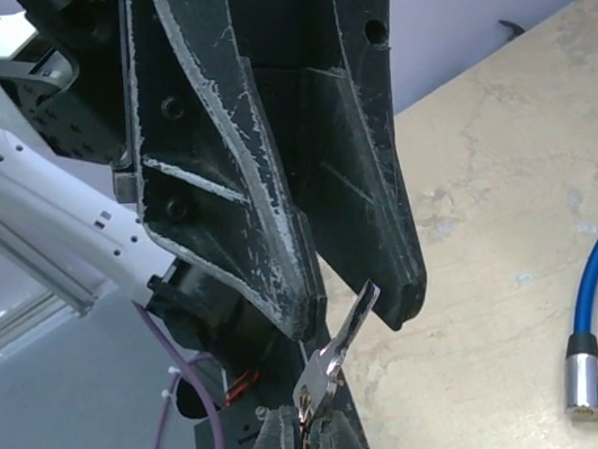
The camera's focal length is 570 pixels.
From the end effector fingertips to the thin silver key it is 0.4 inches.
